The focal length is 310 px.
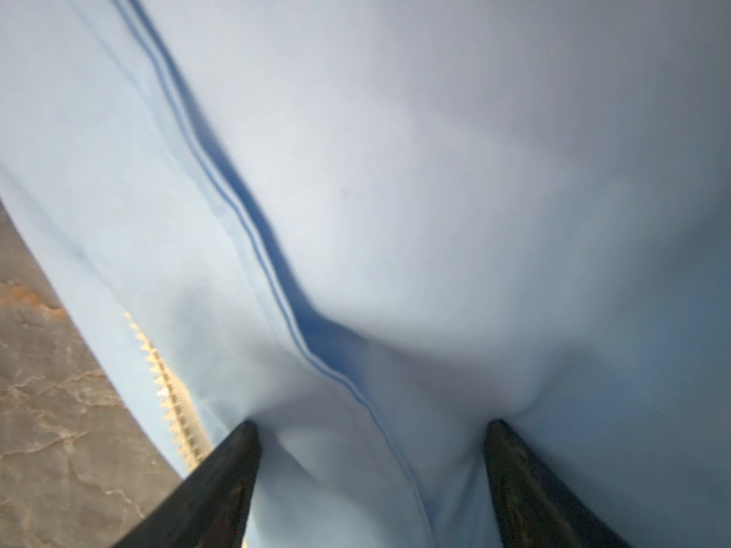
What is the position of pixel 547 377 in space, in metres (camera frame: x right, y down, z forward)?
(0.054, 0.029, 0.090)

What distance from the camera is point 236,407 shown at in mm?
101

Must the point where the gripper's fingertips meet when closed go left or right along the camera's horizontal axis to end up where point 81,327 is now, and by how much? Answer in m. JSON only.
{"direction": "left", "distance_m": 0.108}

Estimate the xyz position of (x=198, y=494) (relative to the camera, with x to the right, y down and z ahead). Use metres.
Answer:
(-0.038, 0.047, 0.072)

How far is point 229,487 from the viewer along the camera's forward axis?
8.5 cm

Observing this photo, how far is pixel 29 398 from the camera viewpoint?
125 mm

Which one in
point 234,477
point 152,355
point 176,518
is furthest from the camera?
point 152,355

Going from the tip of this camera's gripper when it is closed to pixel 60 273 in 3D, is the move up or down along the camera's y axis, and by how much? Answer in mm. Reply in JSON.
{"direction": "up", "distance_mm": 48}

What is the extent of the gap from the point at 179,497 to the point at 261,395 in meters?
0.032

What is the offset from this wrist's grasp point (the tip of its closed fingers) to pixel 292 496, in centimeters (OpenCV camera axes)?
(-2.4, 2.0, 0.6)

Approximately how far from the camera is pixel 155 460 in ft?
0.392

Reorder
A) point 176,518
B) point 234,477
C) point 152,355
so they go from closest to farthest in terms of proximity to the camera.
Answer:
point 176,518 → point 234,477 → point 152,355

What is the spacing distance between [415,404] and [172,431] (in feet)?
0.289

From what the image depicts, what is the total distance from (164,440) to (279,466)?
0.159ft

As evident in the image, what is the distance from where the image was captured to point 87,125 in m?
0.079

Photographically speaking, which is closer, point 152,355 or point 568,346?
point 568,346

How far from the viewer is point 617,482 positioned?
0.088 meters

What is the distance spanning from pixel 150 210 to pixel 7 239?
0.079 metres

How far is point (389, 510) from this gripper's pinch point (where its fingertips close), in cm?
2.3

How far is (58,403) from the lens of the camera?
0.123 metres

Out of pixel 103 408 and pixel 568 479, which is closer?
pixel 568 479

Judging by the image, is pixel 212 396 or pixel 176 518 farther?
pixel 212 396

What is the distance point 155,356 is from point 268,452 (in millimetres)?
53

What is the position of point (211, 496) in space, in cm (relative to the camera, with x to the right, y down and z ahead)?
(-3.7, 5.0, 7.6)

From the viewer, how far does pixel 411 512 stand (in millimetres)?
98

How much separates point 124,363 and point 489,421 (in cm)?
13.0

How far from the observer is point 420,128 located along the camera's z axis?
0.079 meters
